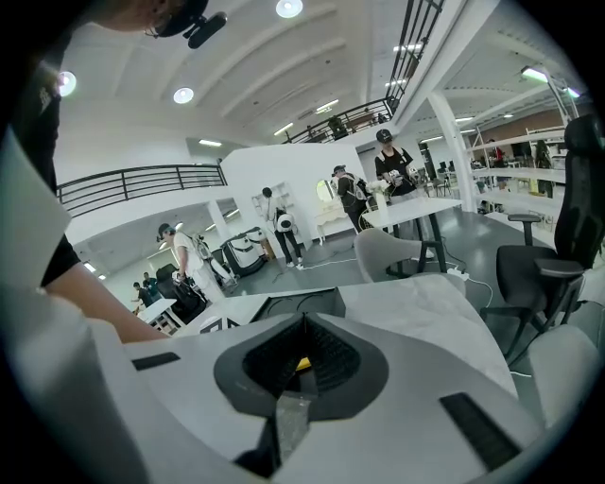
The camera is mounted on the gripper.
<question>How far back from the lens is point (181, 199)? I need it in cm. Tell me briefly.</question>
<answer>Somewhere near 283 centimeters.</answer>
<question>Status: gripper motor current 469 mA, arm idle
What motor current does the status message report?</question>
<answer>469 mA</answer>
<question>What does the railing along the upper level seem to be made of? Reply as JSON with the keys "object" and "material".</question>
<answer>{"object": "railing", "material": "metal"}</answer>
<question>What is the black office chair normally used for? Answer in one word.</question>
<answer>Sitting</answer>
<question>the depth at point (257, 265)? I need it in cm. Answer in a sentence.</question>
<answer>Point (257, 265) sits about 372 centimeters away.</answer>
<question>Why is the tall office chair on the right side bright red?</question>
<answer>The tall office chair on the right is black, not red.</answer>
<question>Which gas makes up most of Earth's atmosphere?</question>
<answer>Nitrogen</answer>
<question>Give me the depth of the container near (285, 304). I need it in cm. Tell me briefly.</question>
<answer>42 centimeters, roughly.</answer>
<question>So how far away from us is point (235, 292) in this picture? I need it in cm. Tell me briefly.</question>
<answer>Around 284 centimeters.</answer>
